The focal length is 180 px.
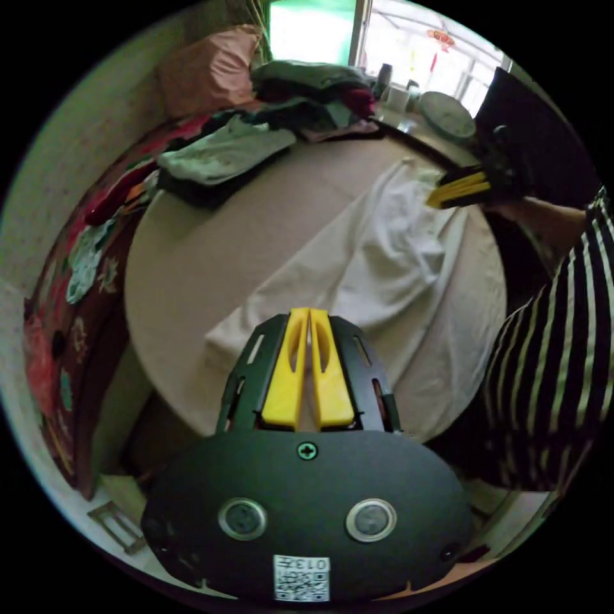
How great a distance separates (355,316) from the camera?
0.232 meters

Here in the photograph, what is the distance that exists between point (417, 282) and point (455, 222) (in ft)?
0.776

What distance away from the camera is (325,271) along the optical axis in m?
0.261

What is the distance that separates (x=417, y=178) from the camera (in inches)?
13.55

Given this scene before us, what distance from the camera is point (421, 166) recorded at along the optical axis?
0.356m

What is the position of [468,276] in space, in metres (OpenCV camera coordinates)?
(0.332, -0.074, 0.283)

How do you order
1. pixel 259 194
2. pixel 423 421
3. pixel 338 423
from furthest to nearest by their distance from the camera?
1. pixel 259 194
2. pixel 423 421
3. pixel 338 423

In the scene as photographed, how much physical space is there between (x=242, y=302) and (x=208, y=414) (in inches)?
6.59

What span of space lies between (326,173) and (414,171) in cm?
26.2

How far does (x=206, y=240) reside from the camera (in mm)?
269

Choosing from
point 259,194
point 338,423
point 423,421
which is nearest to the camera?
point 338,423

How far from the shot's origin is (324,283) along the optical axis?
0.256m

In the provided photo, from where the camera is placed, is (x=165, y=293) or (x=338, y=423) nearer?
(x=338, y=423)

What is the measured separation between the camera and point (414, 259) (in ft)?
0.872

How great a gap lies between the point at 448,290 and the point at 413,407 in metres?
0.214

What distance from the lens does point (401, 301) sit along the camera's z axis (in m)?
0.248

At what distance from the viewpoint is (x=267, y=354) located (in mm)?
85

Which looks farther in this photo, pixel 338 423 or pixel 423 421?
pixel 423 421

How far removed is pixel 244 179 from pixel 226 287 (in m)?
0.233

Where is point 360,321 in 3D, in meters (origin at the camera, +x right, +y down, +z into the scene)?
(0.066, 0.012, 0.229)

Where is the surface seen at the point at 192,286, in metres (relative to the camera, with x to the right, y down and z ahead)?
(-0.186, -0.041, 0.248)

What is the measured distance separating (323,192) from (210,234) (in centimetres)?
22.8

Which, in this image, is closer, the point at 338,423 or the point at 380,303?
the point at 338,423
